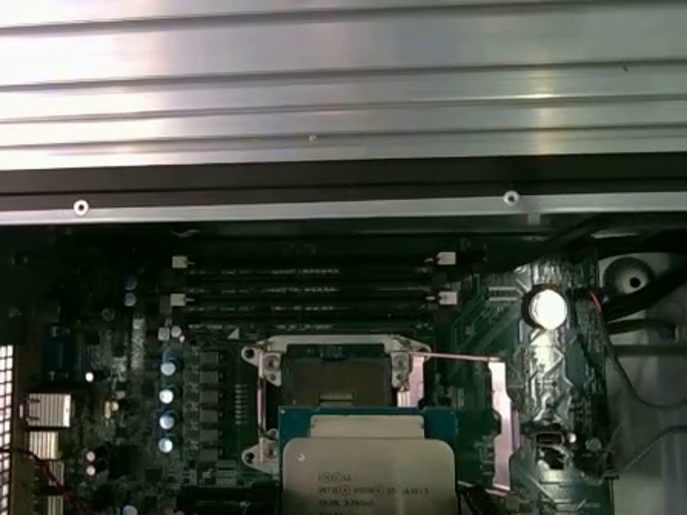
3D distance between the cpu seen at <363, 505> and the spot at pixel <222, 314> (cm) ... 21.4
true distance the spot at pixel <96, 275> to the spot at pixel <6, 33> (cm) ... 17.7
depth offset the spot at pixel <28, 328> relative to the cpu seen at <363, 505> (cm) ... 17.2
